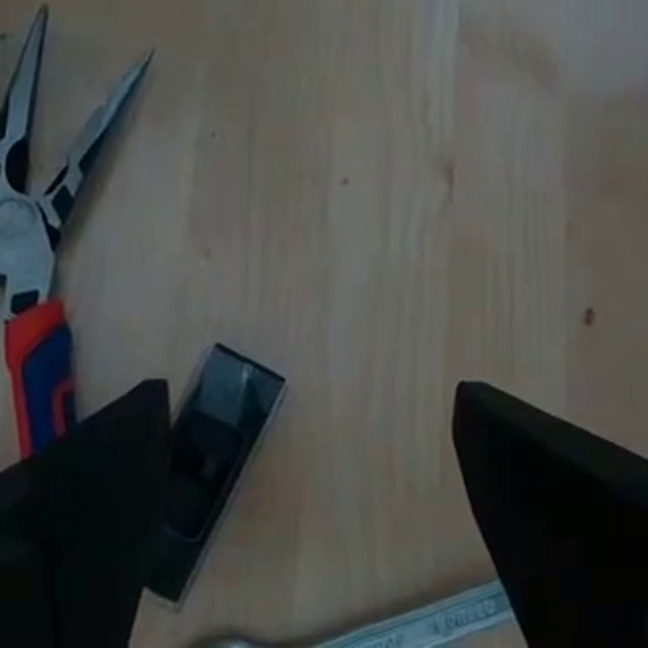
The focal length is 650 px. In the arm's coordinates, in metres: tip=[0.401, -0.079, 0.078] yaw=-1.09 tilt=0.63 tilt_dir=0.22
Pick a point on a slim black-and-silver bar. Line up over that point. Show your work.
Slim black-and-silver bar: pixel (213, 454)
Where the gripper would land: (239, 425)
Gap right in the image ≈ -0.007 m
Gap up in the image ≈ -0.007 m
Image right, in the arm's axes = (cos(yaw), sin(yaw)) = (cos(-1.09), sin(-1.09)) = (0.462, -0.887)
Image up, in the arm's axes = (-sin(yaw), cos(yaw)) = (0.887, 0.462)
Move = gap right × image right + gap up × image up = -0.007 × (0.462, -0.887) + (-0.007) × (0.887, 0.462) = (-0.009, 0.003) m
Target = tip + move = (0.401, -0.079) + (-0.009, 0.003) = (0.392, -0.076) m
Distance to move = √((-0.009)² + 0.003²) = 0.009 m
Lined up before the move (within 0.02 m)? 0.009 < 0.02, so yes
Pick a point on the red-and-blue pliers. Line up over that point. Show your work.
Red-and-blue pliers: pixel (8, 232)
Where the gripper would land: (239, 425)
Gap right in the image ≈ -0.063 m
Gap up in the image ≈ 0.050 m
Image right, in the arm's axes = (cos(yaw), sin(yaw)) = (cos(-1.09), sin(-1.09)) = (0.462, -0.887)
Image up, in the arm's axes = (-sin(yaw), cos(yaw)) = (0.887, 0.462)
Move = gap right × image right + gap up × image up = -0.063 × (0.462, -0.887) + 0.050 × (0.887, 0.462) = (0.015, 0.079) m
Target = tip + move = (0.401, -0.079) + (0.015, 0.079) = (0.416, 0.000) m
Distance to move = √(0.015² + 0.079²) = 0.080 m
Lined up before the move (within 0.02 m)? 0.080 ≥ 0.02, so no
